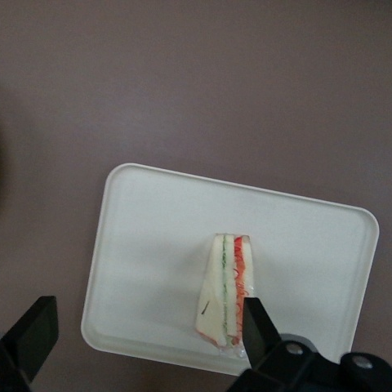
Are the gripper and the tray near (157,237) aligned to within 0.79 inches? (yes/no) no
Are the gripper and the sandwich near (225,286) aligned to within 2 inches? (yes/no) no
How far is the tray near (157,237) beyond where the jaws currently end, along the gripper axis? 0.271 meters
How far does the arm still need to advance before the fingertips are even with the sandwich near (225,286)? 0.230 meters
